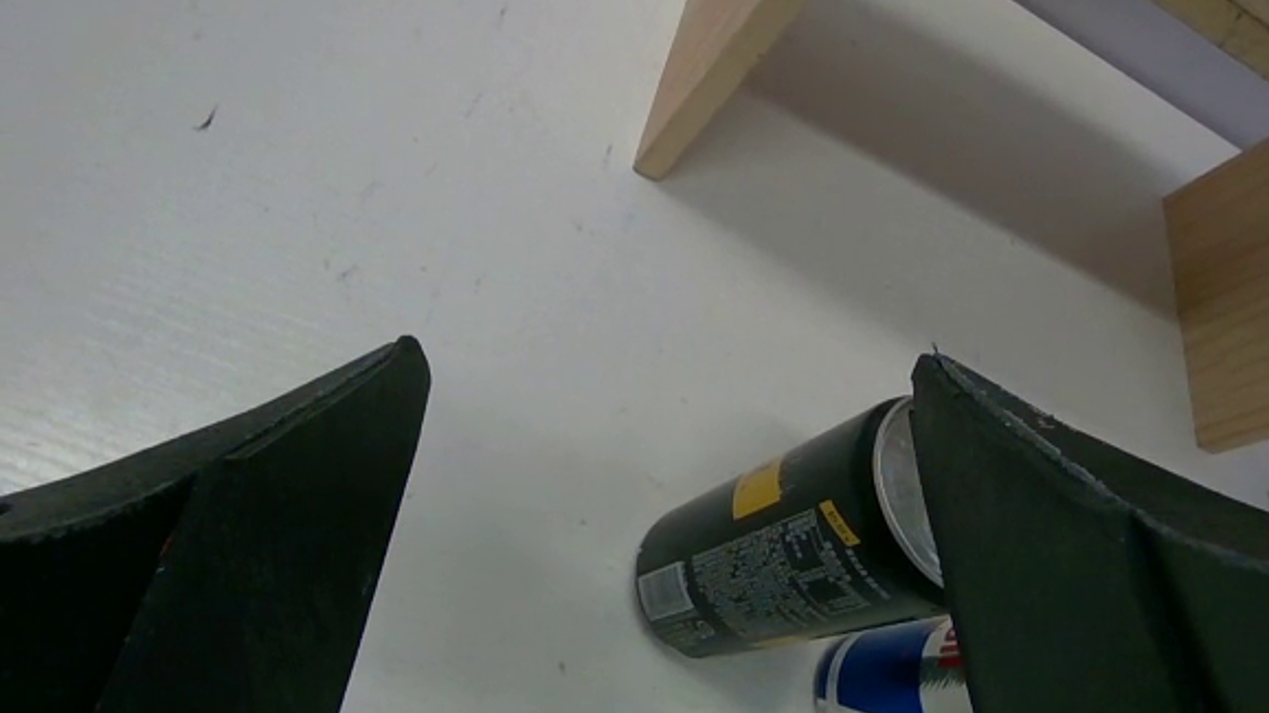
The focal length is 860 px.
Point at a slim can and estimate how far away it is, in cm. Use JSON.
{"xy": [894, 711], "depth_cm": 29.2}
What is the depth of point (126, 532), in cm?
7.4
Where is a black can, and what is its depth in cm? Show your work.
Position in the image: (813, 547)
Edges: (767, 464), (800, 639)
Apparent size = sqrt((800 - 767)^2 + (639 - 464)^2) = 178 px
Physical size ≈ 5.2 cm
Depth = focal length * physical size / apparent size = 860 * 5.2 / 178 = 25.1 cm
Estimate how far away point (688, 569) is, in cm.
28.3
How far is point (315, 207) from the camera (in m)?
0.33
